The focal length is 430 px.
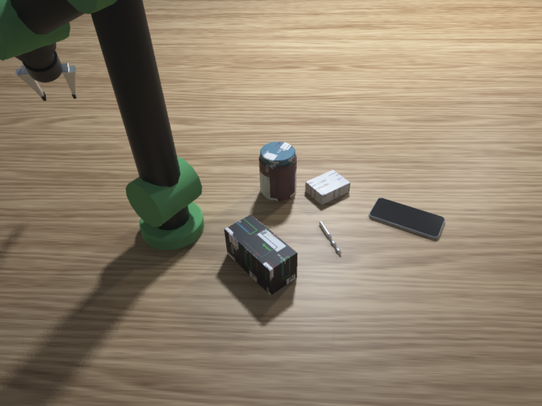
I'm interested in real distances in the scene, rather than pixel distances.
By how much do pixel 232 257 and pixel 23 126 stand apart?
0.905m

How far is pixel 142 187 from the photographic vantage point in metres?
0.843

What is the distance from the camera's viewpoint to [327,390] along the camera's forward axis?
2.283ft

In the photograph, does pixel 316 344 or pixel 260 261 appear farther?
pixel 260 261

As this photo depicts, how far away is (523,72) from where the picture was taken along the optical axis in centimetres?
157.3

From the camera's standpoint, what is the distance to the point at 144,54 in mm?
705

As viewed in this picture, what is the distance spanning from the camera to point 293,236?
963mm

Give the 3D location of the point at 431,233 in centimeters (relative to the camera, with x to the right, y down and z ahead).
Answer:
(35.5, 6.7, 95.0)

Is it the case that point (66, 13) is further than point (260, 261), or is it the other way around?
point (260, 261)

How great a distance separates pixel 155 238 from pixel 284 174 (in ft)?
1.061

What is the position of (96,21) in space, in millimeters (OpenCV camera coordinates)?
(-269, -280, 664)

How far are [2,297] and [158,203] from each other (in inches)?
14.30

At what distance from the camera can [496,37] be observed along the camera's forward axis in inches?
72.46

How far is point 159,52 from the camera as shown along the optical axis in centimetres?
180.0

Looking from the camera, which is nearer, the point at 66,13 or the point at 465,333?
the point at 66,13

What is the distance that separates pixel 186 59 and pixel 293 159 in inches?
38.11

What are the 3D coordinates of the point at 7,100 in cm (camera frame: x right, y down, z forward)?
(-91.7, -35.7, 149.9)

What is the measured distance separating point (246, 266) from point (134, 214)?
0.336 meters

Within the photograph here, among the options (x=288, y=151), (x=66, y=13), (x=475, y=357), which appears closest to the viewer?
(x=66, y=13)

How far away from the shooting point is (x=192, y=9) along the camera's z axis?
7.341 feet

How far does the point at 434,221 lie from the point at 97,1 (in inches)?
31.08

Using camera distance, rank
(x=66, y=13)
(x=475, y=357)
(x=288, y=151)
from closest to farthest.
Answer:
(x=66, y=13)
(x=475, y=357)
(x=288, y=151)

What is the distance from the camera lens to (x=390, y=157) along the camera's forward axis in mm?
1187
